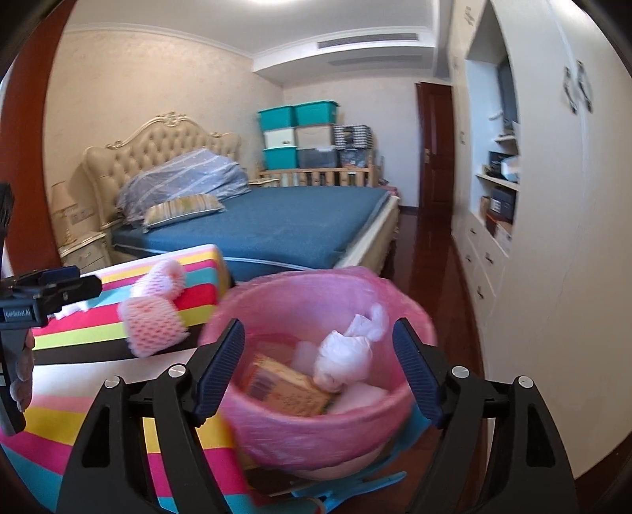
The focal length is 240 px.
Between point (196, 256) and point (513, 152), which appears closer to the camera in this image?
point (196, 256)

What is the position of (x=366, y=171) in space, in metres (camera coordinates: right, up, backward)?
(0.612, 1.144, -2.939)

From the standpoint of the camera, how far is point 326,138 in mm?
3000

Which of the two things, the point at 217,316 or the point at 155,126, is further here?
the point at 155,126

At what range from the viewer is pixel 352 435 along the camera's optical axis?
0.136 metres

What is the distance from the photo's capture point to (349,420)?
0.135 m

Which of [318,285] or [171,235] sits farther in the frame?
[171,235]

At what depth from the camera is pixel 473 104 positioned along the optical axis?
1274mm

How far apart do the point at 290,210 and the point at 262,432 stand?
132.0 cm

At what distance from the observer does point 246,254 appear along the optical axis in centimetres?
92.5

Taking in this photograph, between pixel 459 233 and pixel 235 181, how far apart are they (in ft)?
7.287

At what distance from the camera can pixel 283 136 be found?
3.210 metres

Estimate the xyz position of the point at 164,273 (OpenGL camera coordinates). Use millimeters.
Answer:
(-220, -19, -298)

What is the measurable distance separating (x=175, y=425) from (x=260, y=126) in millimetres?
4042

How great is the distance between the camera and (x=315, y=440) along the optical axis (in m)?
0.133

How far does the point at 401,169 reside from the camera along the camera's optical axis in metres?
3.547

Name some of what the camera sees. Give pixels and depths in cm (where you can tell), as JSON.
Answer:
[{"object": "pink plastic bag", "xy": [316, 419], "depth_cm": 13.6}, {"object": "knotted white plastic bag", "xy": [348, 355]}, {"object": "brown printed cardboard box", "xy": [288, 387]}]

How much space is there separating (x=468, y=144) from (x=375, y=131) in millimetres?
2200
